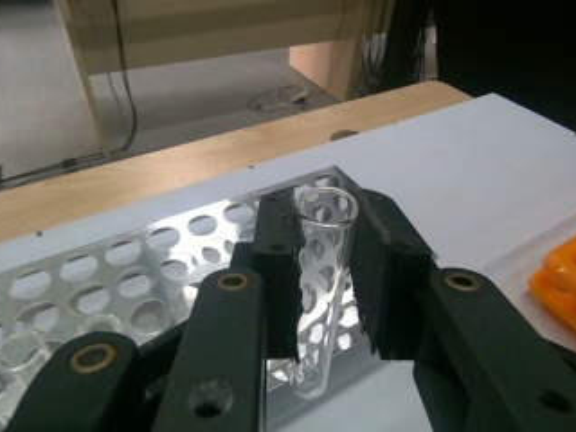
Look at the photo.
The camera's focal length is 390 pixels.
Need depth of the point at <87, 256> from the camera. Round it. Don't use digits.
twenty-one centimetres

From where this photo was taken, how far away is the point at <413, 405>? Round it. Don't use digits.
twenty-four centimetres

please estimate depth for the point at <243, 182>
Round it. Don't use digits.
thirty-eight centimetres

